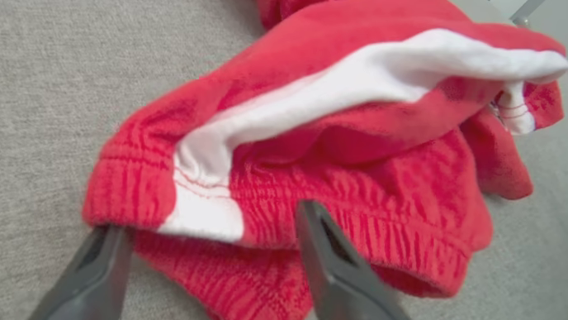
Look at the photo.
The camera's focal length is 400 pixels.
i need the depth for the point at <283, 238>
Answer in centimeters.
11.7 centimeters.
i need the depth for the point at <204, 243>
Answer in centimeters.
12.0 centimeters.
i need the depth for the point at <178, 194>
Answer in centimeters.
9.9 centimeters.
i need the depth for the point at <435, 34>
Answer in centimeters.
13.7 centimeters.
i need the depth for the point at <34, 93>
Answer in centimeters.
14.1 centimeters.
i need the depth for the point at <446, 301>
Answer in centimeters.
19.3 centimeters.
